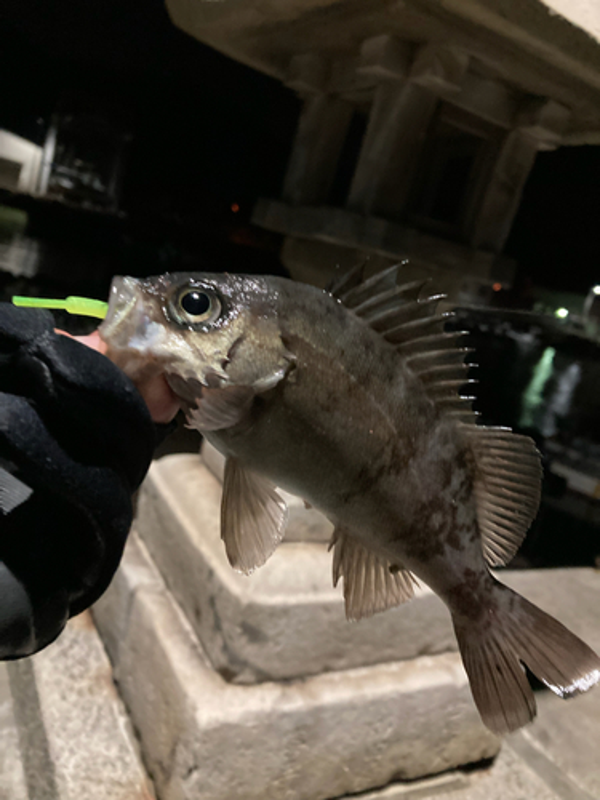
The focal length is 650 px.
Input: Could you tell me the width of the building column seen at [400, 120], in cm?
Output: 8.2 centimeters.
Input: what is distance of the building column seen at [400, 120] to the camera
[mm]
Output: 921 millimeters.
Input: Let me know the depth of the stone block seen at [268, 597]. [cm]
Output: 80.5 centimeters.
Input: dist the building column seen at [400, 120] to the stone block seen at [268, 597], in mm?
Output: 672 millimeters.
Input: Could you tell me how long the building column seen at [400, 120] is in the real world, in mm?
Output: 249 millimeters.
